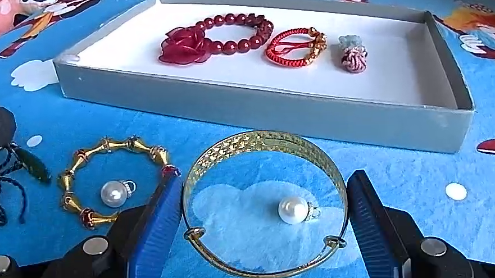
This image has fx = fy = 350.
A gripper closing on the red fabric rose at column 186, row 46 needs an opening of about 4.0 cm.
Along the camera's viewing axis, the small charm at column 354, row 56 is 25.9 cm out.
